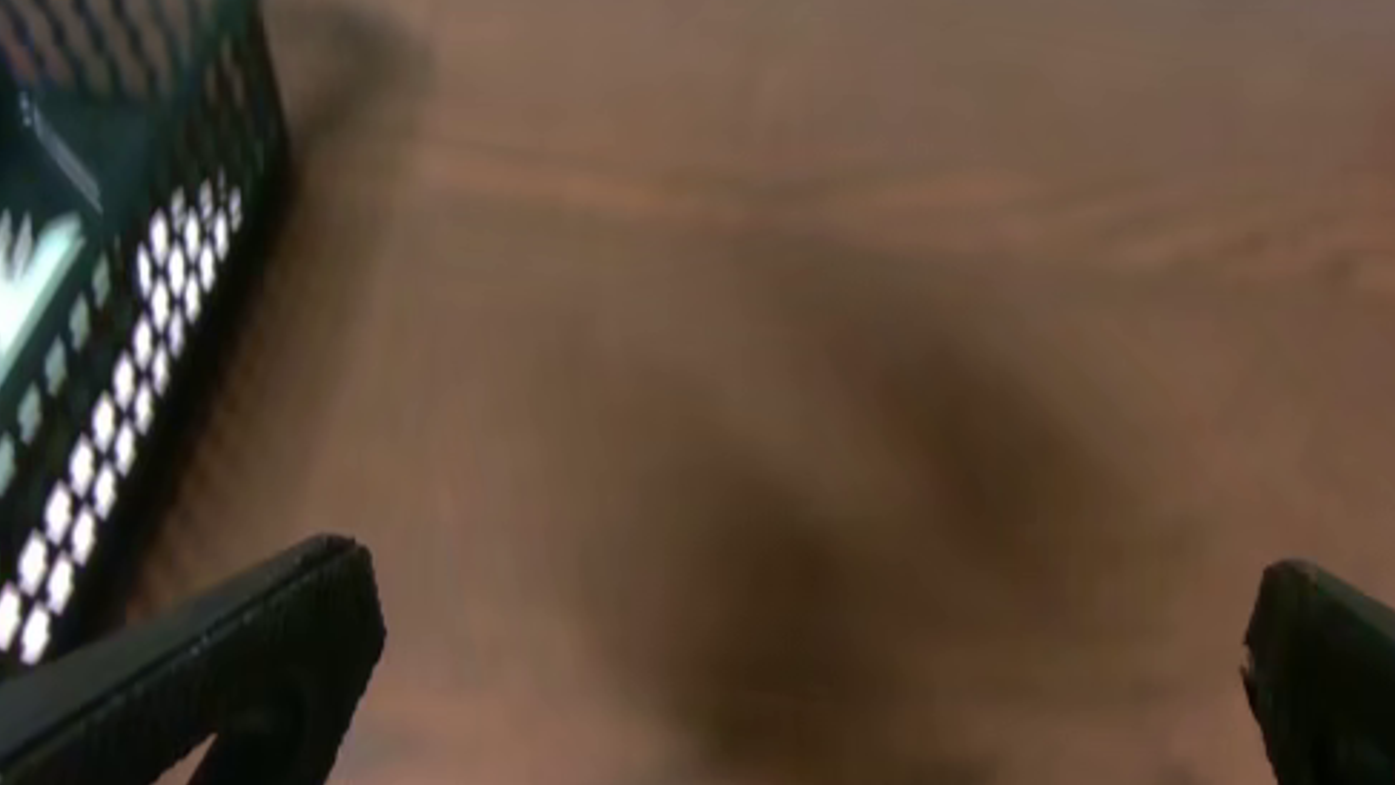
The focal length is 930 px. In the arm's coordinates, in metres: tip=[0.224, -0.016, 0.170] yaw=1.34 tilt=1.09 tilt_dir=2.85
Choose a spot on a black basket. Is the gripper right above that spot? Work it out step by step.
Black basket: at (90, 90)
Where the gripper would land: below the picture
Offset right in the picture ~ -0.242 m
Offset up in the picture ~ 0.224 m
Picture right, in the arm's axes = (cos(yaw), sin(yaw)) = (cos(1.34), sin(1.34)) = (0.229, 0.973)
Picture up, in the arm's axes = (-sin(yaw), cos(yaw)) = (-0.973, 0.229)
Move = offset right * picture right + offset up * picture up = -0.242 * (0.229, 0.973) + 0.224 * (-0.973, 0.229) = (-0.273, -0.184) m
Goal = tip + move = (0.224, -0.016) + (-0.273, -0.184) = (-0.049, -0.200) m
Distance to move = sqrt((-0.273)**2 + (-0.184)**2) = 0.329 m
Lined up (within 0.02 m)? 0.329 >= 0.02, so no
